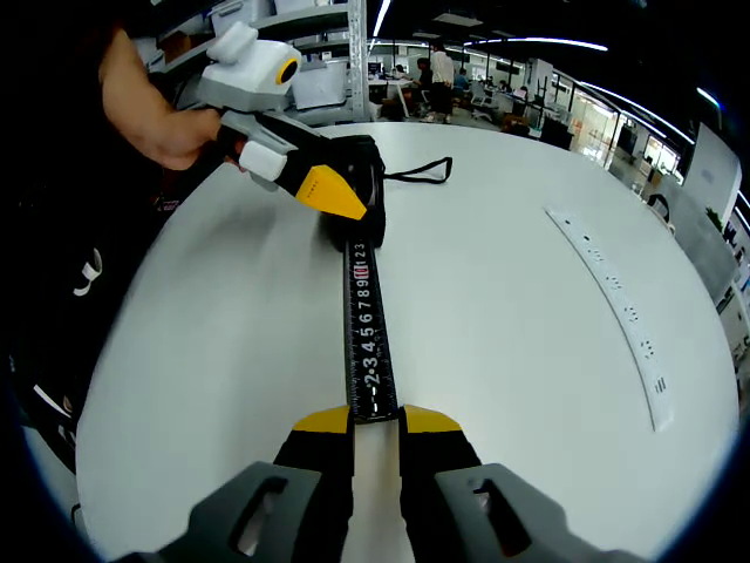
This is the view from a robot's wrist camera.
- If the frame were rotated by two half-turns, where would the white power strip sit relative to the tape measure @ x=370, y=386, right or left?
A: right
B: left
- A: right
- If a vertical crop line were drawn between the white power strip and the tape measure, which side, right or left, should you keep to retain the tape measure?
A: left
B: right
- A: left
